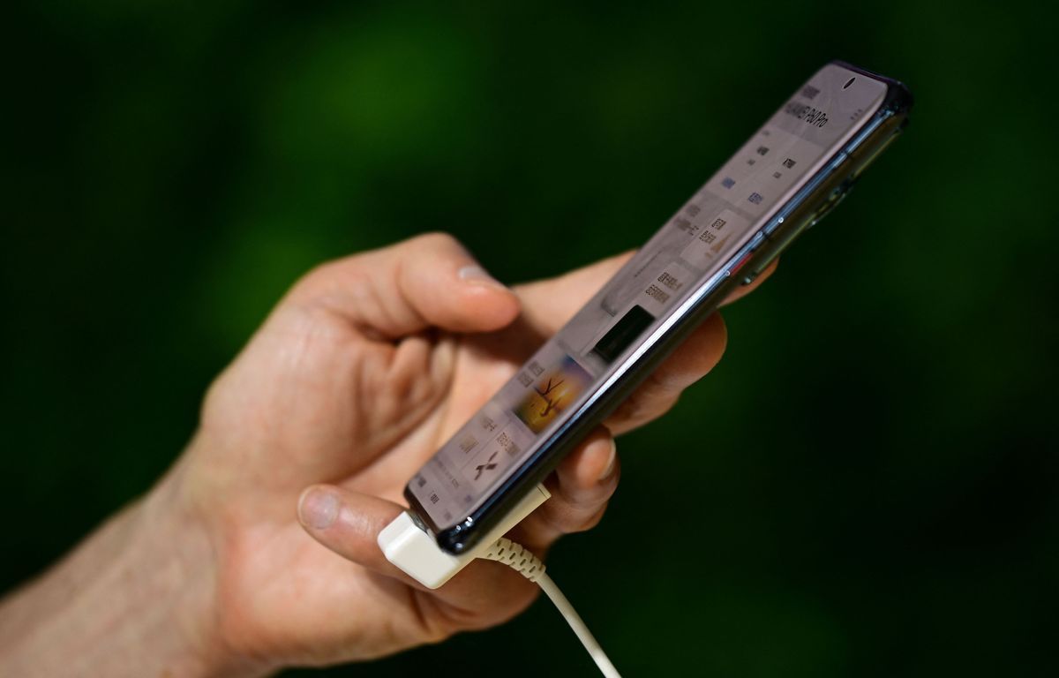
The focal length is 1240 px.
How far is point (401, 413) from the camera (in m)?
0.389
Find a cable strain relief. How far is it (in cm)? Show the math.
Pixel: (514, 557)
Edge pixels: (491, 546), (544, 572)
Apparent size = √((544 - 491)² + (572 - 546)²) = 59 px
True size ≈ 1.5 cm
Distance = focal length × true size / apparent size = 1240 × 1.5 / 59 = 31.5 cm
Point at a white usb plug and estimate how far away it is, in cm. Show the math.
Pixel: (431, 555)
Edge pixels: (386, 560), (550, 496)
Apparent size = √((550 - 386)² + (560 - 496)²) = 176 px
True size ≈ 4.3 cm
Distance = focal length × true size / apparent size = 1240 × 4.3 / 176 = 30.3 cm
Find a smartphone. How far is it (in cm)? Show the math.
Pixel: (658, 298)
Edge pixels: (425, 523), (888, 79)
Apparent size = √((888 - 425)² + (523 - 79)²) = 641 px
True size ≈ 15.4 cm
Distance = focal length × true size / apparent size = 1240 × 15.4 / 641 = 29.8 cm
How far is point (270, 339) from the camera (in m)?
0.385
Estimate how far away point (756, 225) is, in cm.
29.0
